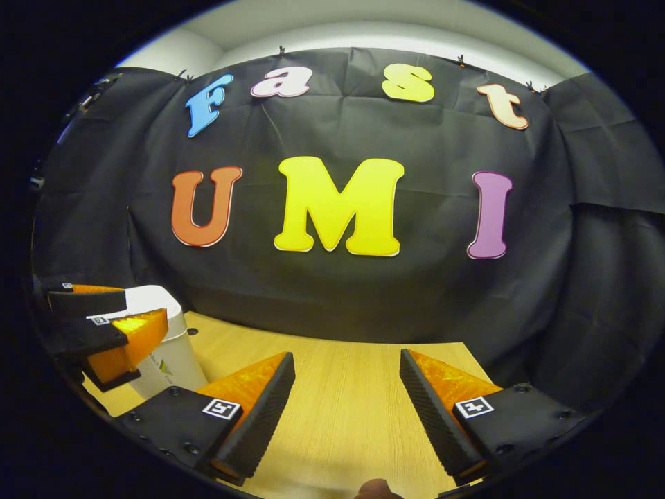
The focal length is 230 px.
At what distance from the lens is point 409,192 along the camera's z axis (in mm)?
570

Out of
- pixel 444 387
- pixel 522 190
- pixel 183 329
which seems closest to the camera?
pixel 444 387

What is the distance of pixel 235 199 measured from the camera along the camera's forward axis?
621 millimetres

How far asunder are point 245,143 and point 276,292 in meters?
0.557

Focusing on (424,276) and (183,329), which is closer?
(183,329)

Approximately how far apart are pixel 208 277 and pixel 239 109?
0.688 m

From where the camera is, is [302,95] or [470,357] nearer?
[470,357]

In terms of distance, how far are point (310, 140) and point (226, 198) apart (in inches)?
12.87

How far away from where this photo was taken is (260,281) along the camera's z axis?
0.639m

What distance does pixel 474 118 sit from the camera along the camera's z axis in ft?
1.724

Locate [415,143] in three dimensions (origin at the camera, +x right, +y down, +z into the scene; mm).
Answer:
(242, -366, 563)

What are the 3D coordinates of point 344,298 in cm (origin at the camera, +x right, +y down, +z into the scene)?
(3.4, 16.0, 62.5)

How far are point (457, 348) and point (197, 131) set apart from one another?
1309 mm

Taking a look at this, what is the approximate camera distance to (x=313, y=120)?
0.598 m

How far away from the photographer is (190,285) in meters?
0.660

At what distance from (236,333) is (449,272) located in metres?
0.714

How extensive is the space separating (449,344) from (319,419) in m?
0.533

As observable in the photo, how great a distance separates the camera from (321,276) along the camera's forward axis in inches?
24.21

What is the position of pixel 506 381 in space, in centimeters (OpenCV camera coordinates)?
(79.7, 69.7, 59.9)

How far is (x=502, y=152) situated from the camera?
1.677 feet

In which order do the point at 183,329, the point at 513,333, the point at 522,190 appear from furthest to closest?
the point at 513,333
the point at 522,190
the point at 183,329

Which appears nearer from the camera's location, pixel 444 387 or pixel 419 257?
pixel 444 387

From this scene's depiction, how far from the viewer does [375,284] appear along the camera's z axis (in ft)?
1.978
